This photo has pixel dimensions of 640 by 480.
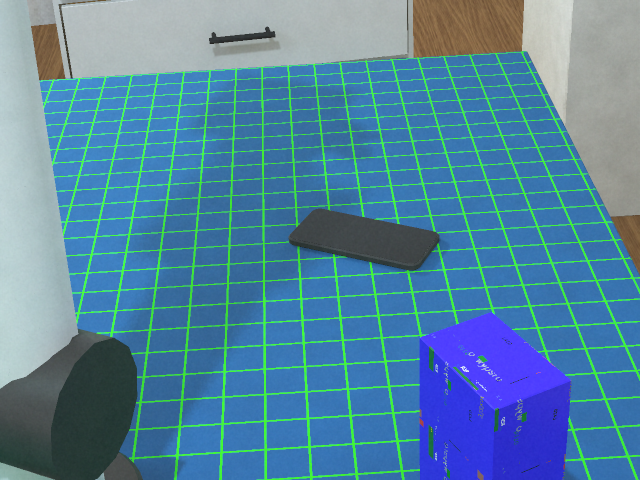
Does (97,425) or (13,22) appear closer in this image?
(13,22)

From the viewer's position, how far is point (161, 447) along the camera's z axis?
1.01 metres

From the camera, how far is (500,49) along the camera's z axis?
11.528 ft

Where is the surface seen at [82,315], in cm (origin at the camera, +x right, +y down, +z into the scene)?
(-23.5, 7.5, 118.7)

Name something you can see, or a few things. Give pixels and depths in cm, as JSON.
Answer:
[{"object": "phone", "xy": [365, 239], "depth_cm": 127.0}]

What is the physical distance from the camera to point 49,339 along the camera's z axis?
0.81 metres

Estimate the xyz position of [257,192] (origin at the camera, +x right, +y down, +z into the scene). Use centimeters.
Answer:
(-7.2, -5.5, 138.7)

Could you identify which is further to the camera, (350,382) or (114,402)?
(350,382)

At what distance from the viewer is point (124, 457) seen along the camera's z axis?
3.121 feet

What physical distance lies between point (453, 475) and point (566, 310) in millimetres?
352

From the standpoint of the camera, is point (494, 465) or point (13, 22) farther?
point (494, 465)

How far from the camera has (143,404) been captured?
3.488ft

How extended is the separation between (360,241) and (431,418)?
431mm

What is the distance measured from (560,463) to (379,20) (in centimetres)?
144.5

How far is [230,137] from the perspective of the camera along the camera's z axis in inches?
59.56

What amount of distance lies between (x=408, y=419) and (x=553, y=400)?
10.09 inches

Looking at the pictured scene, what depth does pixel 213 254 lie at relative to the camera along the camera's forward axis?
1274 millimetres

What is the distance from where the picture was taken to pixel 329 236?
1279mm
